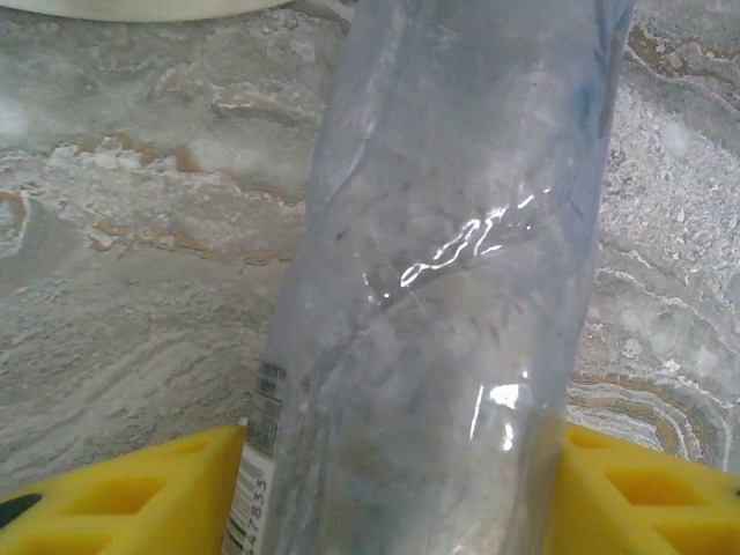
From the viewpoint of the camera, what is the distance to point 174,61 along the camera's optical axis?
0.11 m

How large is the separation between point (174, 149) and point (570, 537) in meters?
0.11

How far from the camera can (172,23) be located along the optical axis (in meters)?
0.11

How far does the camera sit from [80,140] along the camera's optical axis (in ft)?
0.33

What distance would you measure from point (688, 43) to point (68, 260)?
20.2cm

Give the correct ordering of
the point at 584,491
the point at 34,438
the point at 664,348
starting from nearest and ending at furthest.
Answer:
the point at 584,491
the point at 34,438
the point at 664,348

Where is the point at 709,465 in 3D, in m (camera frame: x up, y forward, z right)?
(-0.057, 0.135, 0.101)

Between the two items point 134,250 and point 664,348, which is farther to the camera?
point 664,348

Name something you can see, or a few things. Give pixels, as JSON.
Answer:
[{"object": "bottle", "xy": [451, 289]}]

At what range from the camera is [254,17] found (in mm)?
115

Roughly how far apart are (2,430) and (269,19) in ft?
0.36

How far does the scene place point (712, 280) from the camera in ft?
0.48

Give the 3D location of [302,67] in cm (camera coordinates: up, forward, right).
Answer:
(5.5, 11.7, -1.9)

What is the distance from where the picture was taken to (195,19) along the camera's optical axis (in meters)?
0.11

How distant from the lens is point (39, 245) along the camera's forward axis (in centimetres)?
9.6

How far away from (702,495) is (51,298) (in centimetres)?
12.1

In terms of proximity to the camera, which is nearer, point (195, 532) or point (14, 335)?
point (195, 532)

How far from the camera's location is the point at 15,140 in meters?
0.10
